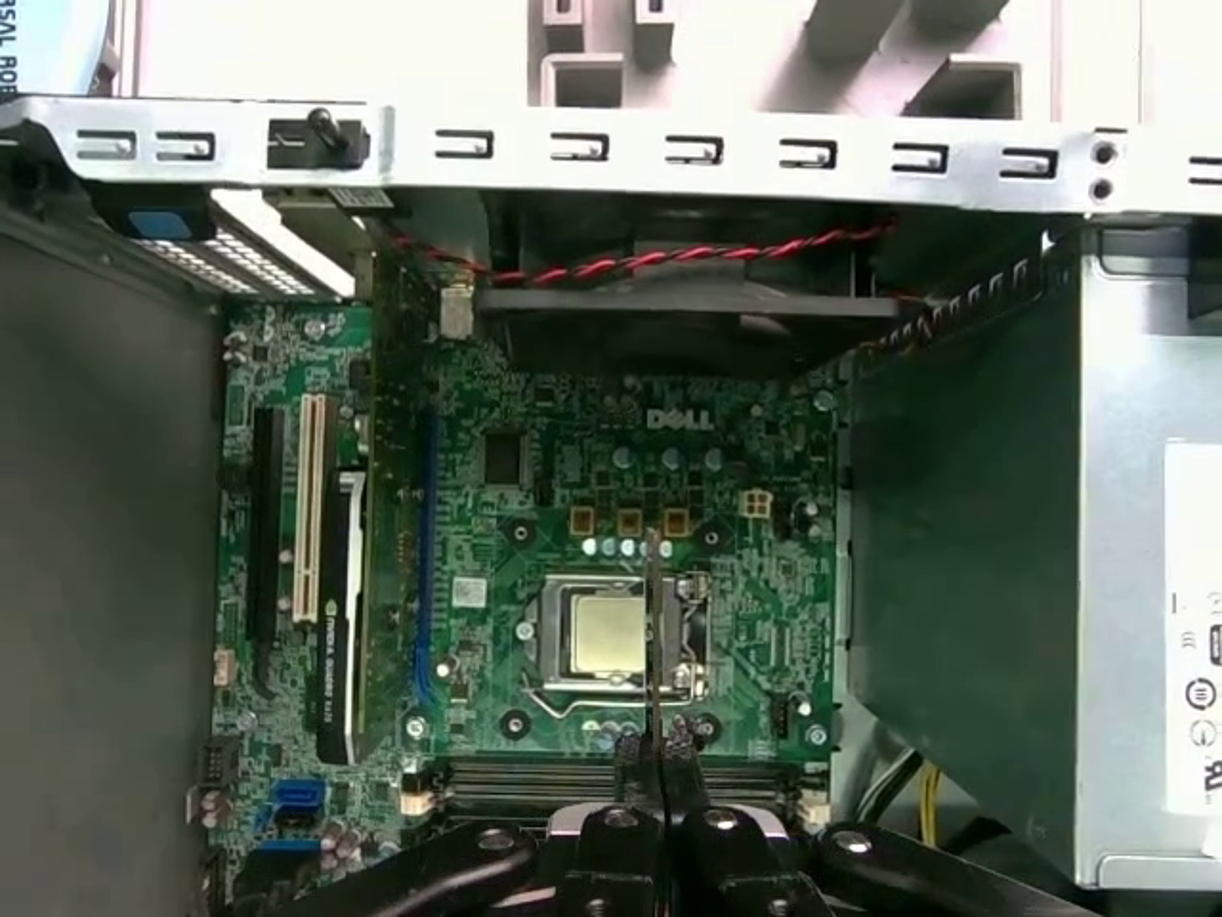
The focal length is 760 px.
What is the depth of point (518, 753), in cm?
29.5
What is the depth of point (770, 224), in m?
0.157
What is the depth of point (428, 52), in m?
0.317
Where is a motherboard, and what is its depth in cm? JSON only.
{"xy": [443, 514], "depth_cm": 29.8}
